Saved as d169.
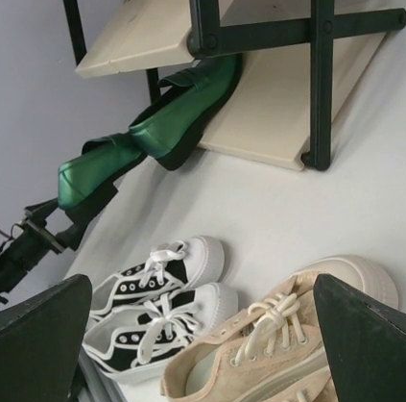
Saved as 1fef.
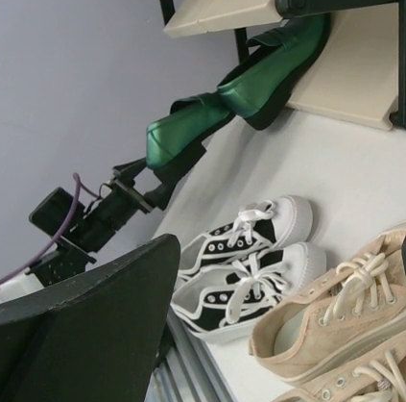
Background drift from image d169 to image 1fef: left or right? right
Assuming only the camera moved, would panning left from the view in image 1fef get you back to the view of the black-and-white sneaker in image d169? no
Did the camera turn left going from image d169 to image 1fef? yes
